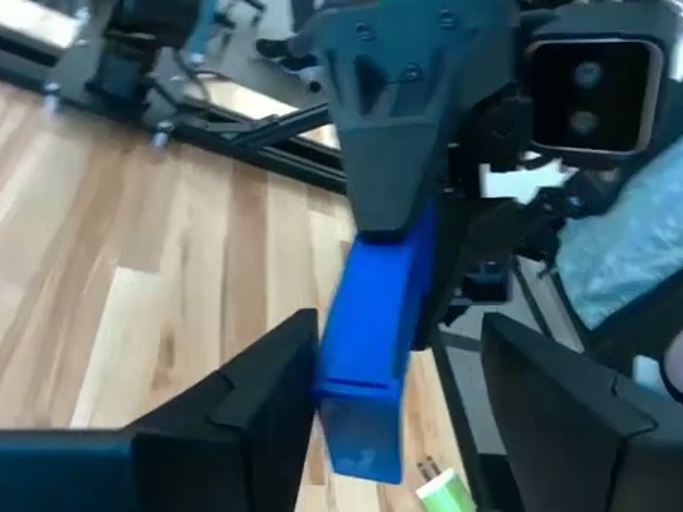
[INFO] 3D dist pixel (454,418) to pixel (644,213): 256.8 centimeters
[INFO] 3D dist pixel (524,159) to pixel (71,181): 41.0 centimeters
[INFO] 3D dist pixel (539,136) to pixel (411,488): 31.1 centimeters
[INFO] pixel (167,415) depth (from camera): 6.3 centimeters
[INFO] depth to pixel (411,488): 39.1 centimeters
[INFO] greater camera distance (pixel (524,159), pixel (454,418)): Pixel (454,418)
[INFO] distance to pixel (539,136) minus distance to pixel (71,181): -25.8 centimeters
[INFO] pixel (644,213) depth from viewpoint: 251.5 centimeters
